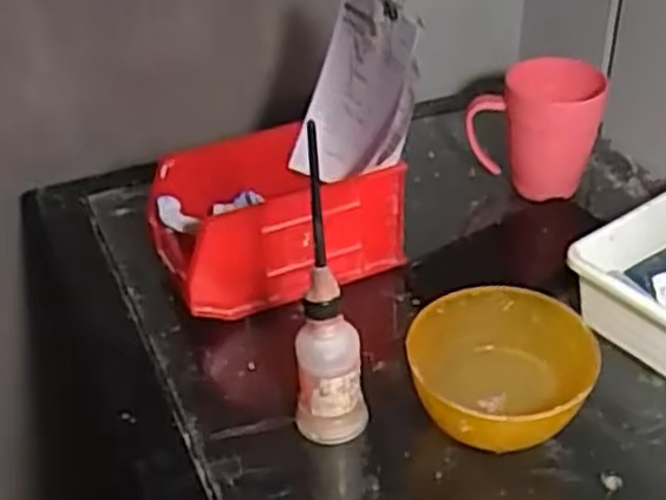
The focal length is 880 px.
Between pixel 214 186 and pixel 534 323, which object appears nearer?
pixel 534 323

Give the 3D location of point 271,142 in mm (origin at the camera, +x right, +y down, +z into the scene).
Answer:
(-43, -76, 653)

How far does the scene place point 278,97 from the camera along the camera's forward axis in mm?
989

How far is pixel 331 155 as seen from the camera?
67.3 cm

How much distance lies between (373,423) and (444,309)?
0.09 metres

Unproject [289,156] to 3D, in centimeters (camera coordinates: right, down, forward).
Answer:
(-3.0, -6.7, 66.0)

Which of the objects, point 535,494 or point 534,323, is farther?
point 534,323

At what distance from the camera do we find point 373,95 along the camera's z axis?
2.058ft

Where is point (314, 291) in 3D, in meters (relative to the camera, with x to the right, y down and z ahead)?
(-0.009, 0.023, 0.483)

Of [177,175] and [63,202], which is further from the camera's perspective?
[63,202]

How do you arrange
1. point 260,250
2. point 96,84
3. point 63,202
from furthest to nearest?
point 96,84, point 63,202, point 260,250

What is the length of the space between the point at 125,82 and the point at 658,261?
50.2 cm

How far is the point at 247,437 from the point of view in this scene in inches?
21.36

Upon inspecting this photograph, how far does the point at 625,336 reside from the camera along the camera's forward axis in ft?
1.84

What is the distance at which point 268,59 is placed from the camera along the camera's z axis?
3.108 feet

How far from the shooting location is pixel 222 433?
54.2 centimetres

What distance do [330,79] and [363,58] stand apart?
4.3 centimetres

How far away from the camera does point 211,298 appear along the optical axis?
0.61m

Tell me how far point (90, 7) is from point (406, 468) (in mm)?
480

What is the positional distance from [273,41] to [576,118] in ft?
1.20

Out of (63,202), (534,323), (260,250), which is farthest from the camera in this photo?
(63,202)

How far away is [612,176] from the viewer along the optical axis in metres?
0.76

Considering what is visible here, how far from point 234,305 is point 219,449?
12.3 centimetres
